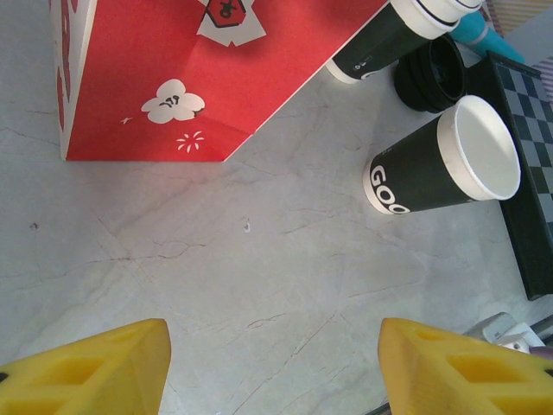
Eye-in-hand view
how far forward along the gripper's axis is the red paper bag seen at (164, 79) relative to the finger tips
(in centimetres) 10.3 centimetres
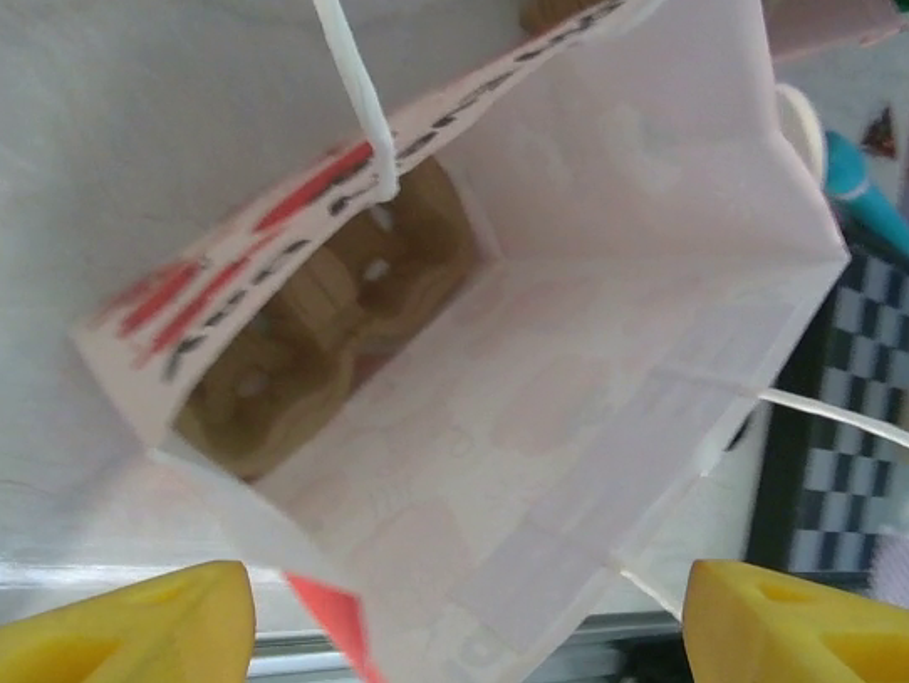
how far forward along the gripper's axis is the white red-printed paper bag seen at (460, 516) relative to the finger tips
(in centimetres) 11.9 centimetres
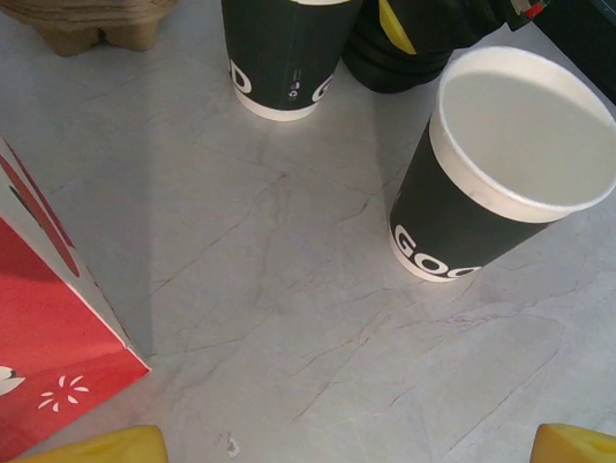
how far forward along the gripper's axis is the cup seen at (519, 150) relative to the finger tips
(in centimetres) 15.8 centimetres
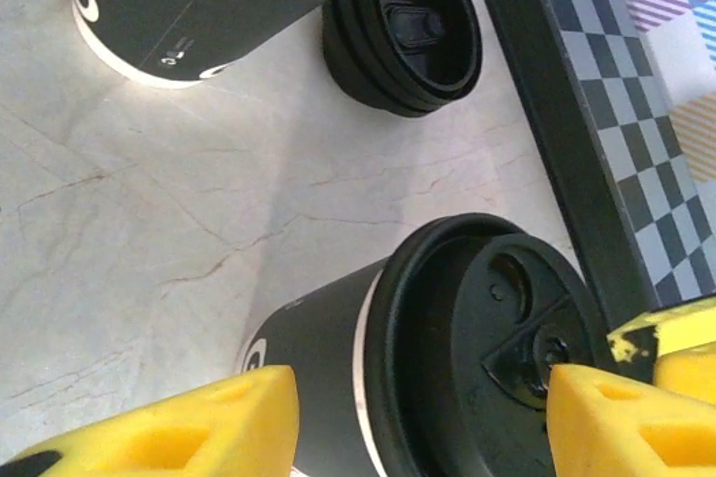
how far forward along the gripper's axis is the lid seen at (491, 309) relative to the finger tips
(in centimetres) 3.7 centimetres
